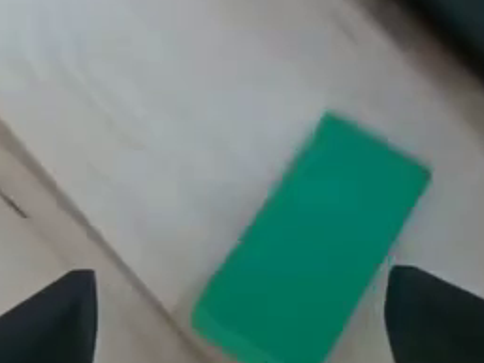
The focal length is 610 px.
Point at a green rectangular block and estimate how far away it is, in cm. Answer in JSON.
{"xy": [311, 249], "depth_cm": 13.5}
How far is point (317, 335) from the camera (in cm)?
13.1
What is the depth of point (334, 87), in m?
0.145
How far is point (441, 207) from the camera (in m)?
0.138
